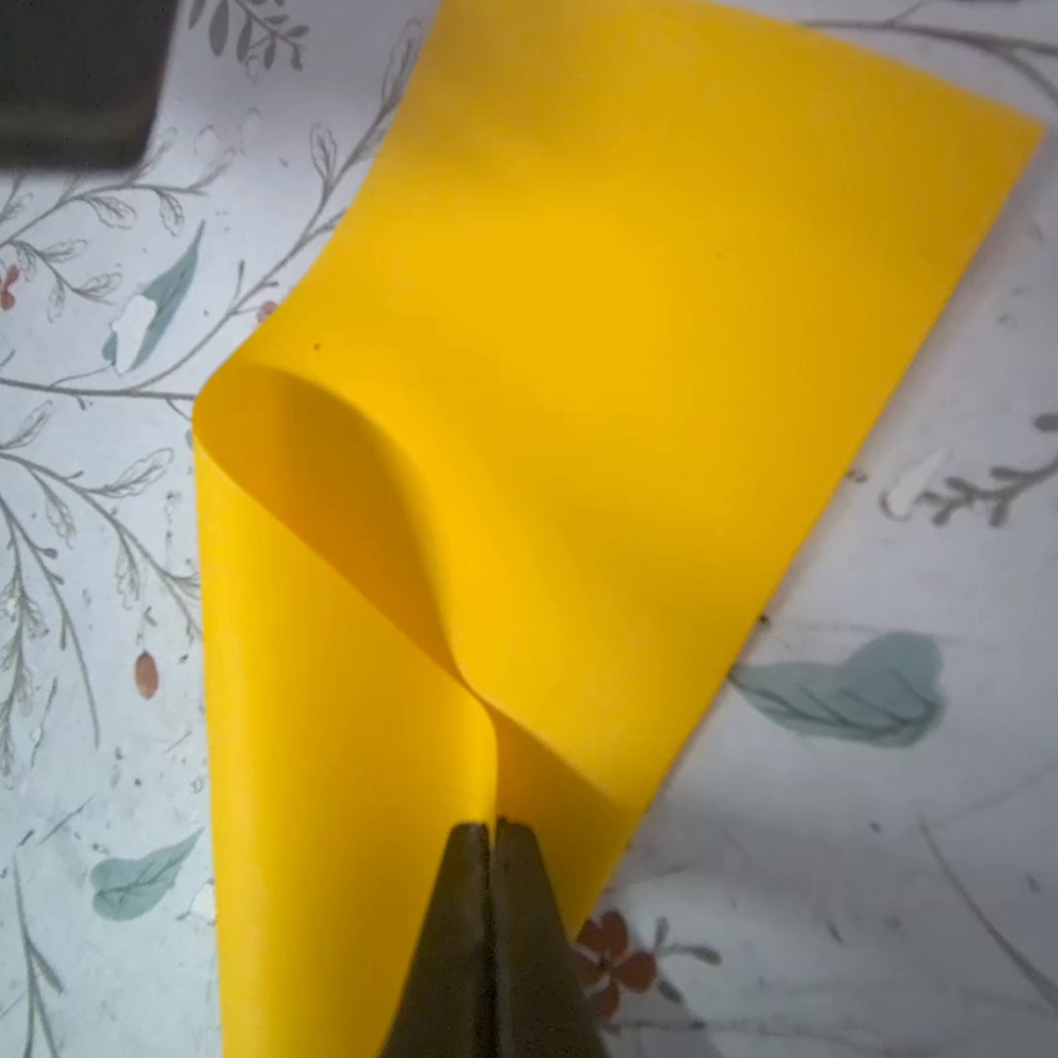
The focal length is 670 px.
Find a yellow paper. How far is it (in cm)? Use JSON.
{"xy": [530, 435], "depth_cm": 10.6}
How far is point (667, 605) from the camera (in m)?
0.095
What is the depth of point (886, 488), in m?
0.091
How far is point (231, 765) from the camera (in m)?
0.110
